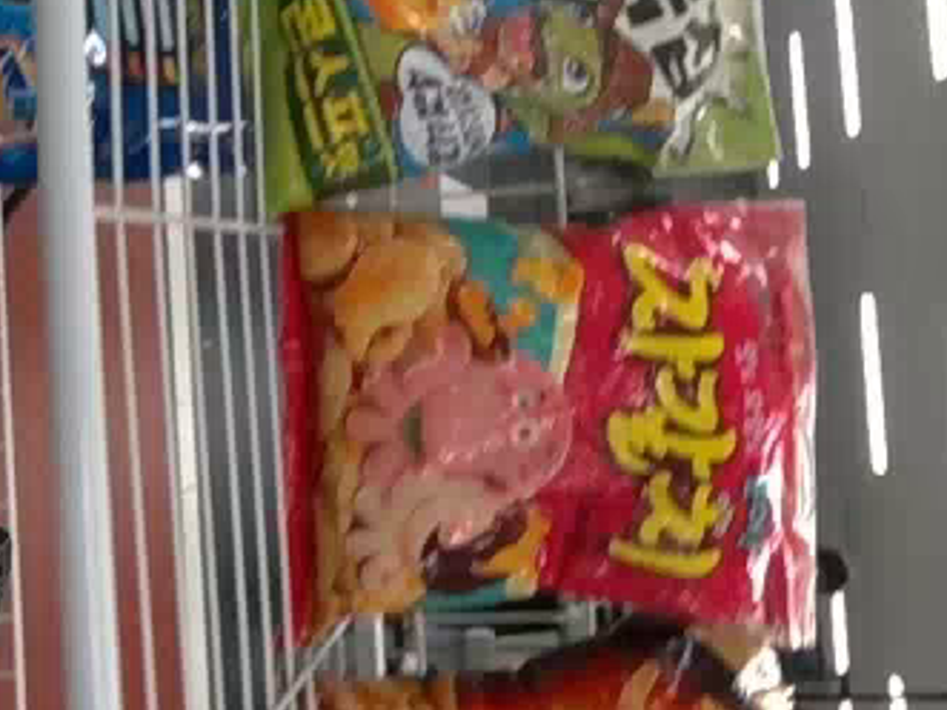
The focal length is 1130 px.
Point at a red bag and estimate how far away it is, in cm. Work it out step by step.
Position in the image: (527, 407)
Opposite edges: (287, 423), (811, 423)
Span in pixels = 811 - 287 = 524 px
True span: about 20.7 cm
Depth = focal length * true span / span in pixels = 1130 * 20.7 / 524 = 44.6 cm
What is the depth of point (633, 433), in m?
0.417
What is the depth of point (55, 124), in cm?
26.2
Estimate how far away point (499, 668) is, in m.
0.452
